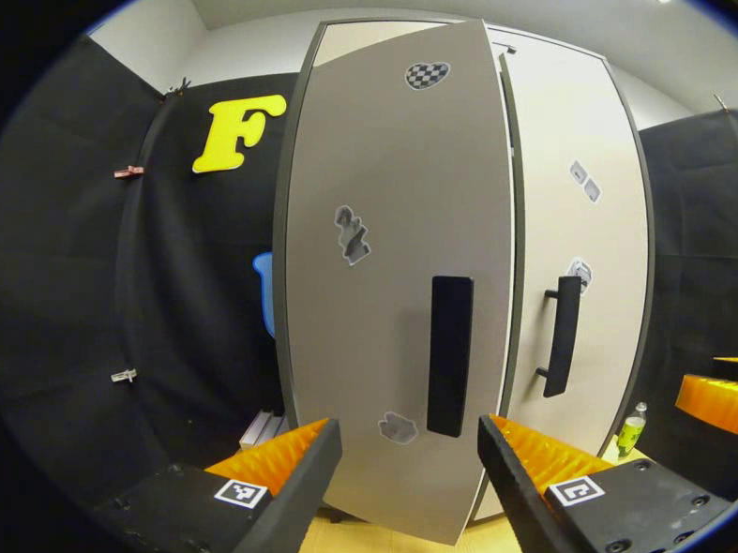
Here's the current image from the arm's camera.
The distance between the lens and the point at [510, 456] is 89 mm.
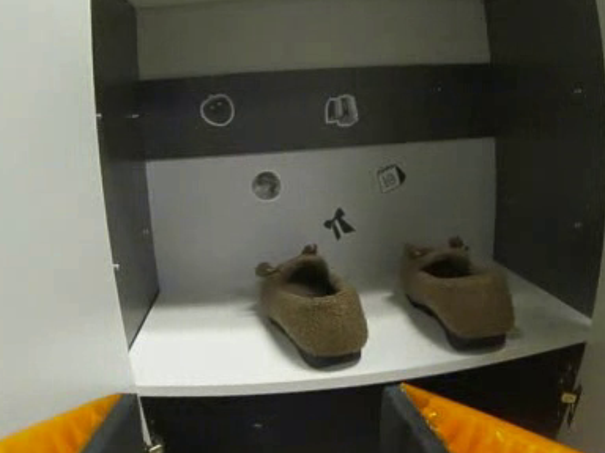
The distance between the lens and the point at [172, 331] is 550 mm.
